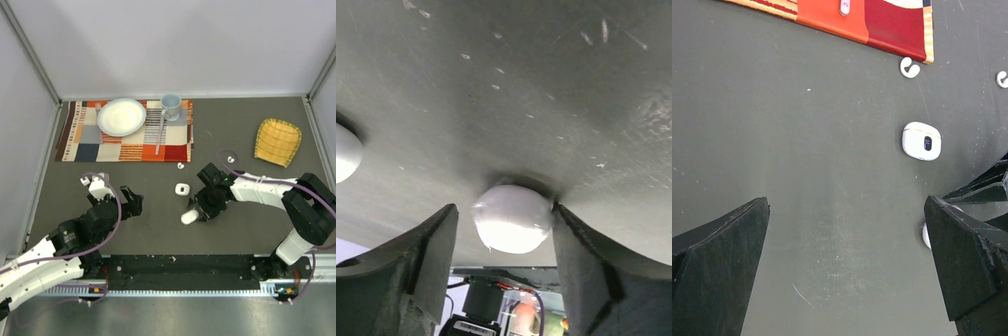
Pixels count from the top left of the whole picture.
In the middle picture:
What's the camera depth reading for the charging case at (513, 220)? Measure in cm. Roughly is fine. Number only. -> 13
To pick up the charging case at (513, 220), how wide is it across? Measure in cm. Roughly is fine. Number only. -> 4
